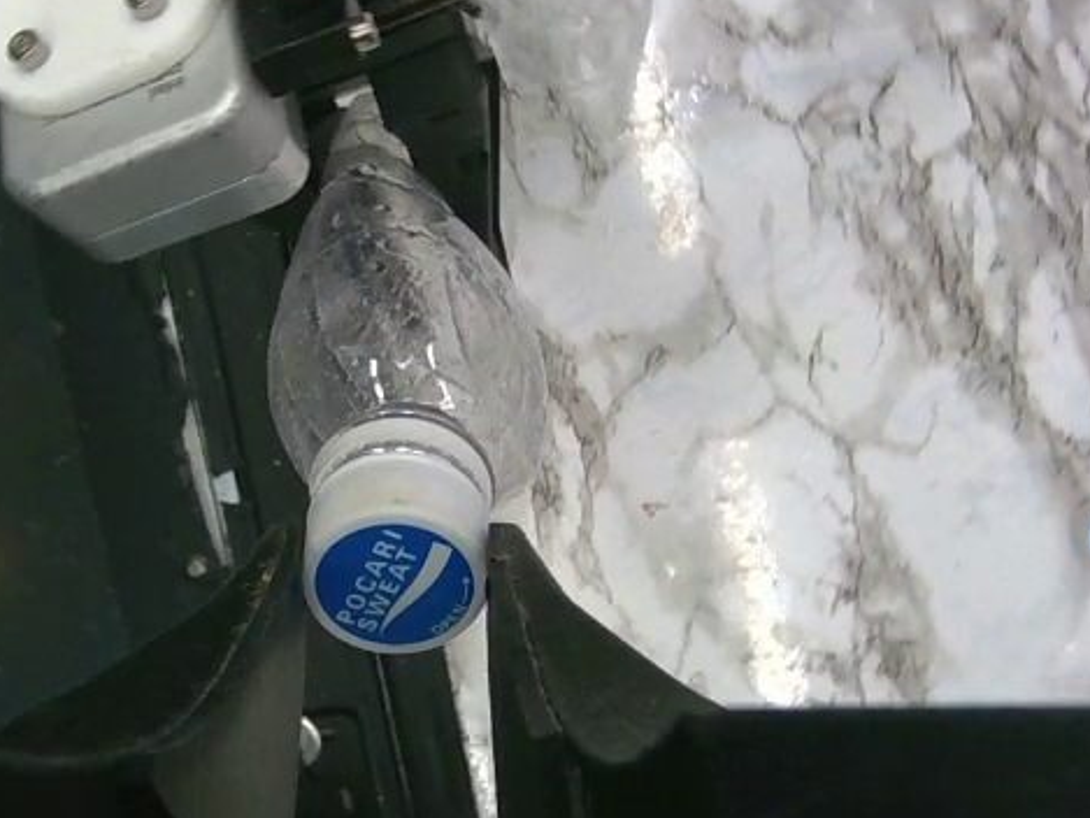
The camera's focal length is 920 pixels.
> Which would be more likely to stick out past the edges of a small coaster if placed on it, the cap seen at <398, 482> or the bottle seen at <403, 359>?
The bottle
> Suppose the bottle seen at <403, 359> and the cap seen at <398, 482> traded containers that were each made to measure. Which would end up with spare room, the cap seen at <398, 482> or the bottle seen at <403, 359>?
The cap
